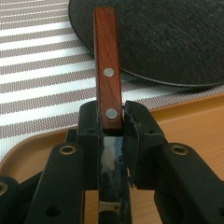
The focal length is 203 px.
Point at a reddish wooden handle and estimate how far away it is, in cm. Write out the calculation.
Position in the image: (106, 65)
Edge pixels: (96, 71), (119, 70)
Size in pixels = sqrt((119 - 96)^2 + (71 - 70)^2) = 23 px
Actual size ≈ 1.2 cm
Distance = focal length * actual size / size in pixels = 203 * 1.2 / 23 = 10.6 cm
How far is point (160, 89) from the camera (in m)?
0.189
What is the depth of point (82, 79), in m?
0.192
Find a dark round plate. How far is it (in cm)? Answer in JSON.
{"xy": [184, 37], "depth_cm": 21.6}
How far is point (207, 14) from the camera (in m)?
0.234
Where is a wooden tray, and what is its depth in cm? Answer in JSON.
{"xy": [220, 126], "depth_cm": 16.7}
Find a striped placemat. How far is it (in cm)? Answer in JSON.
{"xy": [11, 84], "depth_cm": 18.8}
